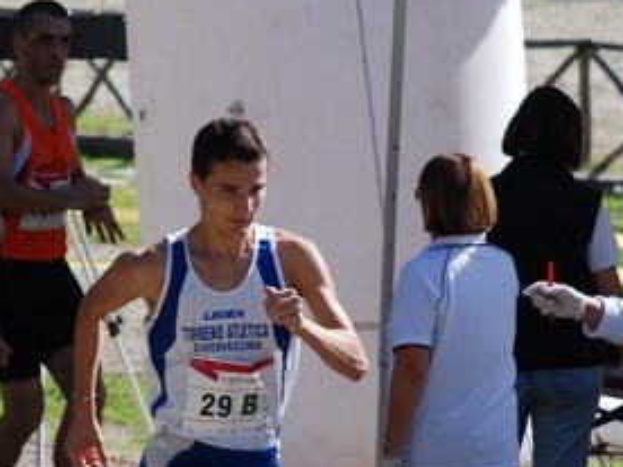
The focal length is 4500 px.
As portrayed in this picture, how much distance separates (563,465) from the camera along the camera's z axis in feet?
43.6

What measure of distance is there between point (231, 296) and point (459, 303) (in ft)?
2.74

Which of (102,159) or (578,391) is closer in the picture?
(578,391)

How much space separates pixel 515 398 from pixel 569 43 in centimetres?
2461

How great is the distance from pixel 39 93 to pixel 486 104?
2.46 meters

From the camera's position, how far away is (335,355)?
36.5 feet

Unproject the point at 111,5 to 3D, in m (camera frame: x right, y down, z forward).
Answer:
(-2.18, -2.49, 49.02)

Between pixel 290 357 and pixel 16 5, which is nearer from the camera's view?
pixel 290 357

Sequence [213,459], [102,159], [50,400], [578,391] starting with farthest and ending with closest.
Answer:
[102,159]
[50,400]
[578,391]
[213,459]

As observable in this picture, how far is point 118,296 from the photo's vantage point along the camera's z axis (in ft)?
36.8

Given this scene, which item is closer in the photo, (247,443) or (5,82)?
(247,443)

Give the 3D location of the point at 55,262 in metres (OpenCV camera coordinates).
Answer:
(-0.89, 0.10, 15.54)

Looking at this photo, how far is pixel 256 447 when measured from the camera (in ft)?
36.8

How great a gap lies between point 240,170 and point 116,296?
49cm

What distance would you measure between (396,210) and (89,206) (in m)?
1.13

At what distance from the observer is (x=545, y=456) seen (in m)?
13.4

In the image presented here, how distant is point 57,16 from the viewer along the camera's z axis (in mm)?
15397

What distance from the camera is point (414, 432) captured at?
11.7 meters

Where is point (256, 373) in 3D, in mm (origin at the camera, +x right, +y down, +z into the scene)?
(-136, 345, 11086)

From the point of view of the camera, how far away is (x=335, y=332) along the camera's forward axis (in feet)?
36.6

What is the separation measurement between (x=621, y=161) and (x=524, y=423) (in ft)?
76.7

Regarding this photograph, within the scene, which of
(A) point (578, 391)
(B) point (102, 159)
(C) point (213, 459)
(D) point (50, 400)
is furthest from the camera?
(B) point (102, 159)

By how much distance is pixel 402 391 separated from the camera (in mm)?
11564
